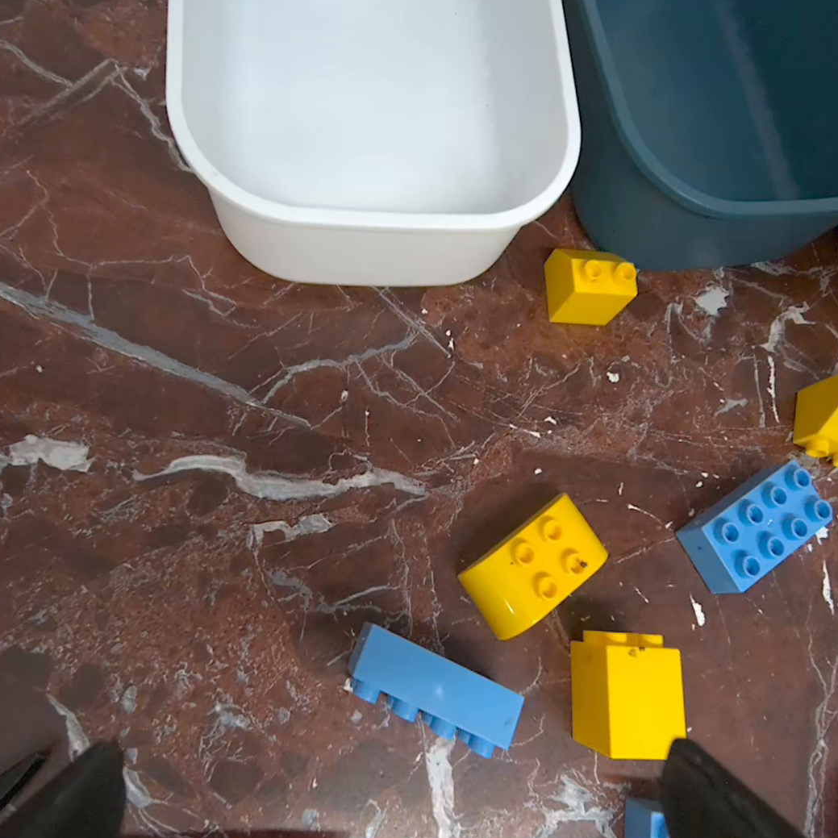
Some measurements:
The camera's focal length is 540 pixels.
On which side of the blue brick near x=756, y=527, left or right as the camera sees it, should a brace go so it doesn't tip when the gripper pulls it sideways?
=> left
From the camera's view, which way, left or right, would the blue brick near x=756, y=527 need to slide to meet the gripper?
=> left
